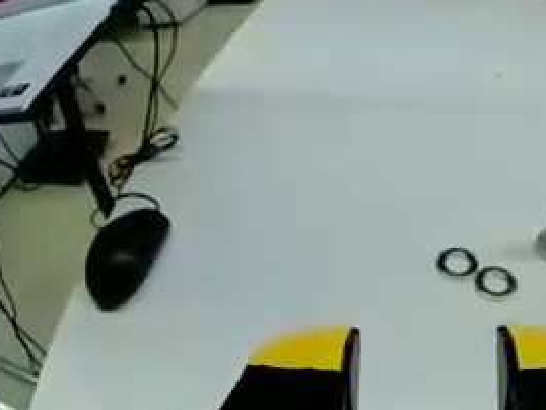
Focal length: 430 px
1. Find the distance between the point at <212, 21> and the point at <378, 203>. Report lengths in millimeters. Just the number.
3396
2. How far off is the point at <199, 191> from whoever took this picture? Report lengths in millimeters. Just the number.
470
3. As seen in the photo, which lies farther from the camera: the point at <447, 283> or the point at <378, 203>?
point at <378, 203>
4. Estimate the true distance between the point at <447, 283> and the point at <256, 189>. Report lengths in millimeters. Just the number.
220
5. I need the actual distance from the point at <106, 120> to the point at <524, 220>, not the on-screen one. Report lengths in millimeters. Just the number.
2355
